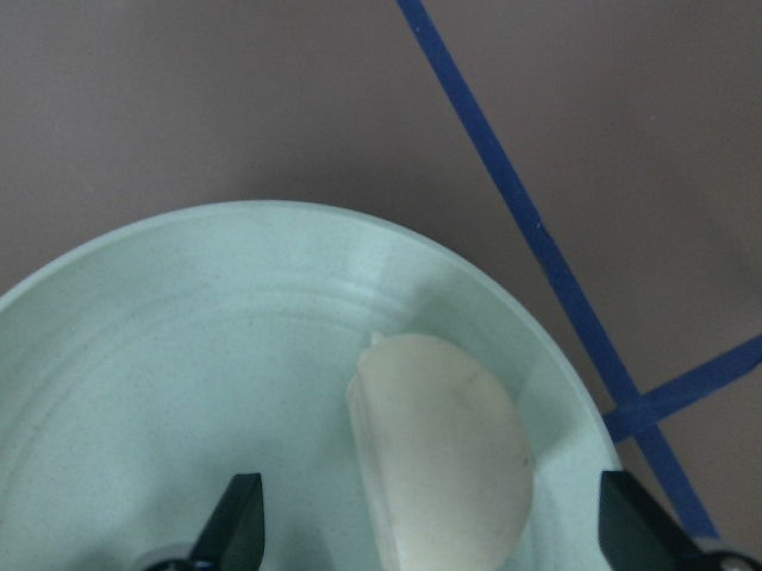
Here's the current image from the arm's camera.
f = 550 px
Question: offset fingertips→the pale green plate at pixel <179, 356>, gripper frame, all three axes
[centimeters] Format: JSON Count right and up and forward as positive.
Answer: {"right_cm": -7.6, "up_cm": 3.5, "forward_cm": 1.3}

